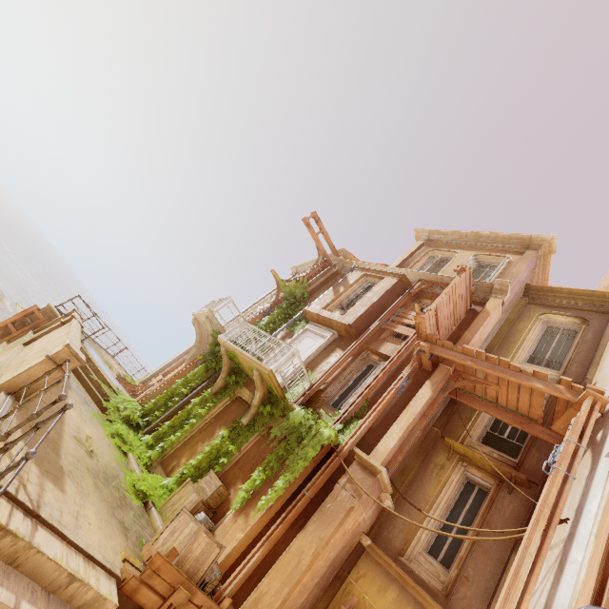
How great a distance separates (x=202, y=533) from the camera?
566cm

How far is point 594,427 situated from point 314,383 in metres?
7.26

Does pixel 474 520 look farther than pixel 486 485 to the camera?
No

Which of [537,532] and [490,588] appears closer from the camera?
[537,532]

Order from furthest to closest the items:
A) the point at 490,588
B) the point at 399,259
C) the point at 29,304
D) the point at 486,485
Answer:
the point at 29,304 → the point at 399,259 → the point at 486,485 → the point at 490,588

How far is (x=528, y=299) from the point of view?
13344 millimetres

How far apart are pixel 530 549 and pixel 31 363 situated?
946 cm

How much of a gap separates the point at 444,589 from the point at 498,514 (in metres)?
2.17

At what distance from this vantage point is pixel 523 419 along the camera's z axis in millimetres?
8758

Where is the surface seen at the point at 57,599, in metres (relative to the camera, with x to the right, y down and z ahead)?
(-3.05, 3.64, 3.76)

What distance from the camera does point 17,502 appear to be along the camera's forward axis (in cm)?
384

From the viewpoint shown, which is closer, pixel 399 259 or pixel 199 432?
pixel 199 432

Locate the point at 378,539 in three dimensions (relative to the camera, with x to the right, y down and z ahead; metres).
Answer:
(1.96, 6.24, 8.10)

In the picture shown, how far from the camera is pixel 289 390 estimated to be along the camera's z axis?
33.2 ft

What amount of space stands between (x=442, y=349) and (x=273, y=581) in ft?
23.7

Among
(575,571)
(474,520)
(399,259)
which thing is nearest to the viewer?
(575,571)

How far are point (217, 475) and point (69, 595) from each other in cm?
542

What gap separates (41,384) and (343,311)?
34.1 feet

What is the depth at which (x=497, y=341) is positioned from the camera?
11.9 m

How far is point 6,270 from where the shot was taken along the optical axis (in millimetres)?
63875

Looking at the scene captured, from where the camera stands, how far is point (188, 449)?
403 inches

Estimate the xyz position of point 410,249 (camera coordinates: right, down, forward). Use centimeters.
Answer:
(567, -293, 1628)

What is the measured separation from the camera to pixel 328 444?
8594 millimetres
